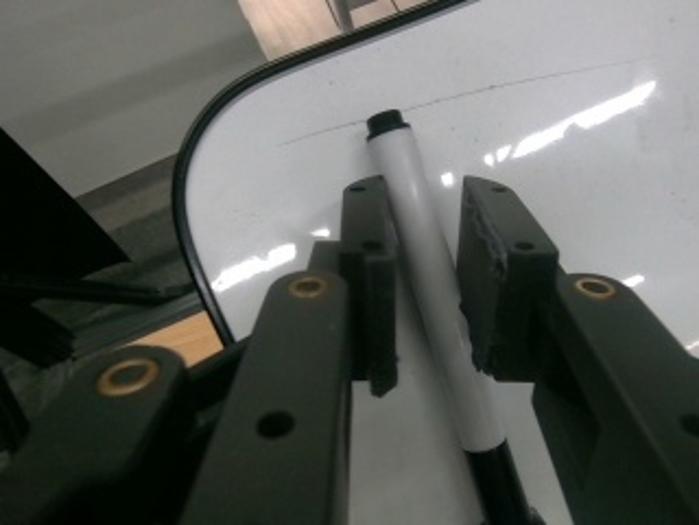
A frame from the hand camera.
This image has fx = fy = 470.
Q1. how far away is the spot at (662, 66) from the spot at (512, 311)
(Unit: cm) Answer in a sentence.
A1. The spot at (512, 311) and the spot at (662, 66) sit about 7.9 cm from each other.

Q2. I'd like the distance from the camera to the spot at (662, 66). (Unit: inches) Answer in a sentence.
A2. Measured from the camera, the spot at (662, 66) is 4.2 in away.

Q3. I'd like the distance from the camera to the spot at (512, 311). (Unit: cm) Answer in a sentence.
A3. The spot at (512, 311) is at a depth of 7.6 cm.

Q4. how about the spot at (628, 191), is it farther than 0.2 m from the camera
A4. Nope

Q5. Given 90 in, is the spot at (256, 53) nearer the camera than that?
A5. Yep

